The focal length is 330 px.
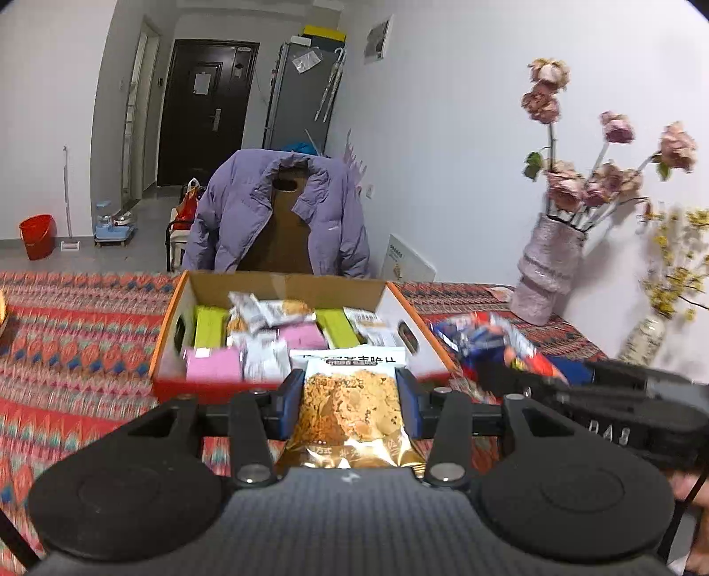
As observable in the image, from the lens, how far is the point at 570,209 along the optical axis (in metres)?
0.463

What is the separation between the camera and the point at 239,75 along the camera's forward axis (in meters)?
3.518

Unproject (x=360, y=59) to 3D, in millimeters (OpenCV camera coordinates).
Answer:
(60, -1786, 2047)

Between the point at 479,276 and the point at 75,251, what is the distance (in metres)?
2.809

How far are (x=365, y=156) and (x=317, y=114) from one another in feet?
3.481

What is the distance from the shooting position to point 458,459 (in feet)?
0.208

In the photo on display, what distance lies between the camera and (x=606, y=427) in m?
0.098

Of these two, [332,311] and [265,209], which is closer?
[332,311]

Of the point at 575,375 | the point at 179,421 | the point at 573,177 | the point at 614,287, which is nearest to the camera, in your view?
the point at 179,421

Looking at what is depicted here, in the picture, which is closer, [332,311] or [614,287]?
[332,311]

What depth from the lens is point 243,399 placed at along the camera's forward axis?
92 millimetres

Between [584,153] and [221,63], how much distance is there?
176.72 inches

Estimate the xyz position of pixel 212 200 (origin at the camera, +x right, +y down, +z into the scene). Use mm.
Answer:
(-513, -344, 1103)

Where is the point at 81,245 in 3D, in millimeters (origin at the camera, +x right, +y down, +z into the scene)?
(-2219, -408, 2018)

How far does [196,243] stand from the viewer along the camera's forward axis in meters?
1.182

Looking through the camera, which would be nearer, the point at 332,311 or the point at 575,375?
the point at 575,375

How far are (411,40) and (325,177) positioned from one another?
1062 mm

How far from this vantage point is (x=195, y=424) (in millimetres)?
79

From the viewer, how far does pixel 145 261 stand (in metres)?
2.058

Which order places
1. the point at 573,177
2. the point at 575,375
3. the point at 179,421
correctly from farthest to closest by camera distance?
the point at 573,177
the point at 575,375
the point at 179,421

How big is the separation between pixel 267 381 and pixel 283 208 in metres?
0.982

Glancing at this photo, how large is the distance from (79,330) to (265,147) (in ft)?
8.849

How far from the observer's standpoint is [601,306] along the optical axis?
2.003 feet
